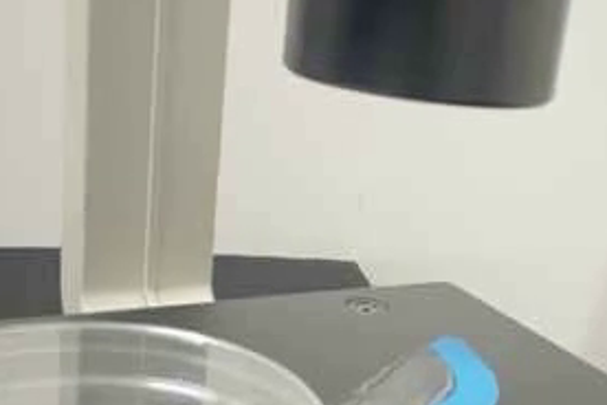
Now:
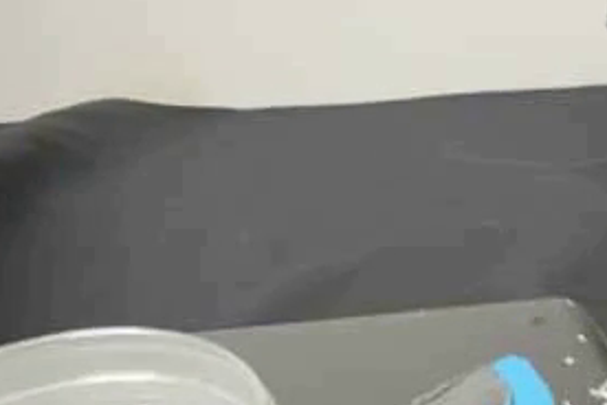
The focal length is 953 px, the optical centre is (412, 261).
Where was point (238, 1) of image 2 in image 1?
out of view
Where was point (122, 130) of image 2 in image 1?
out of view
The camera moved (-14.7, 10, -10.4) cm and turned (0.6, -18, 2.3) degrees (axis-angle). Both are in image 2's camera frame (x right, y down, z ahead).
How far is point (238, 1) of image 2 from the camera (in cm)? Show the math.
Same point in image 1: out of view, so can't triangulate
Depth by eye ≈ 90.5 cm
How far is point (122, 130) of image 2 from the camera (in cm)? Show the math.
Same point in image 1: out of view, so can't triangulate
Depth by eye ≈ 84.3 cm
